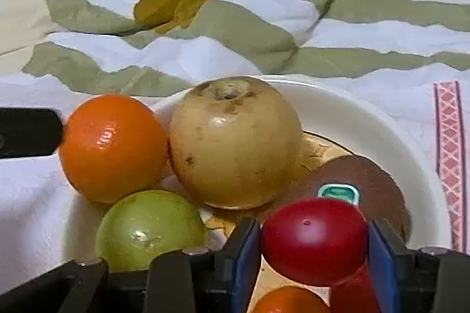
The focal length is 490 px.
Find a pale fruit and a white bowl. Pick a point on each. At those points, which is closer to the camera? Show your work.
Pale fruit: pixel (236, 134), depth ≈ 23.6 cm
White bowl: pixel (330, 114), depth ≈ 28.8 cm
Compare the depths: 23.6 < 28.8
Answer: pale fruit
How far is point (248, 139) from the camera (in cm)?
23.6
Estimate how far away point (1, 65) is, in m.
0.68
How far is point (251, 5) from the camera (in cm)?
64.9
